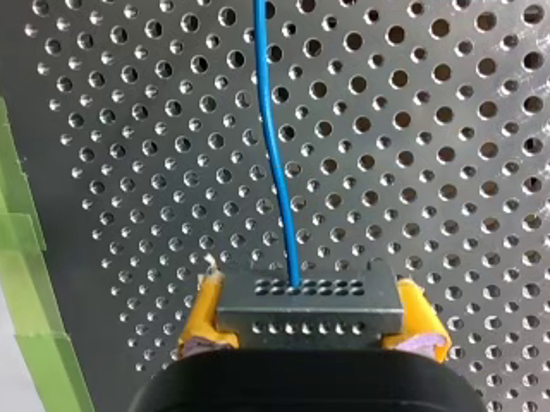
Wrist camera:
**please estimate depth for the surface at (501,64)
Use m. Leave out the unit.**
0.238

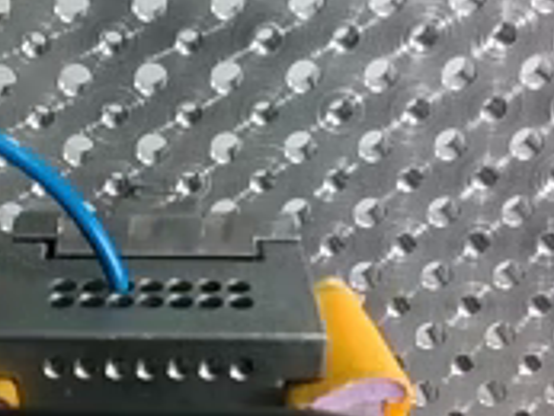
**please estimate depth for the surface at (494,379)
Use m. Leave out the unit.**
0.304

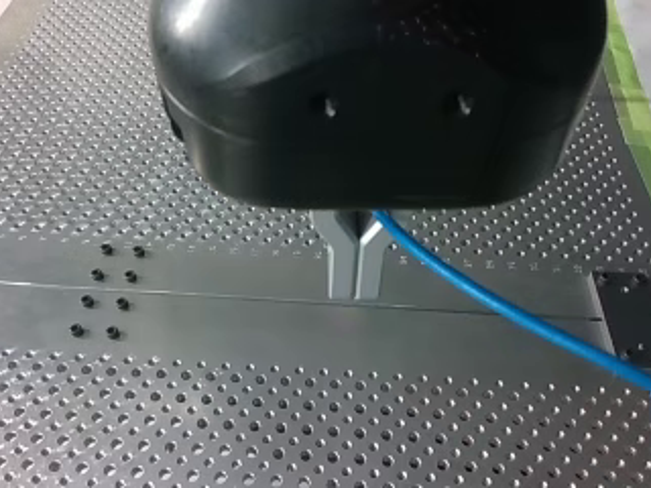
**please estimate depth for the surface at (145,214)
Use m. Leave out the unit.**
0.604

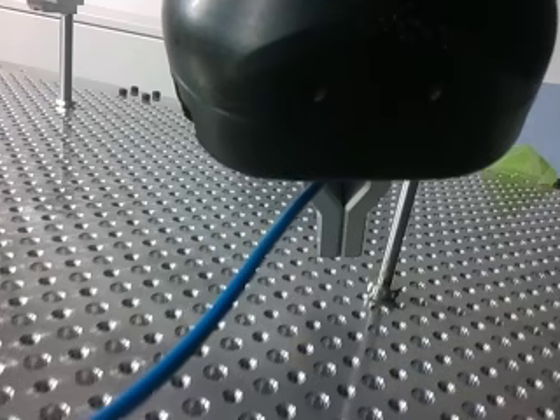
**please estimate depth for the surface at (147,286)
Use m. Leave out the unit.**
0.258

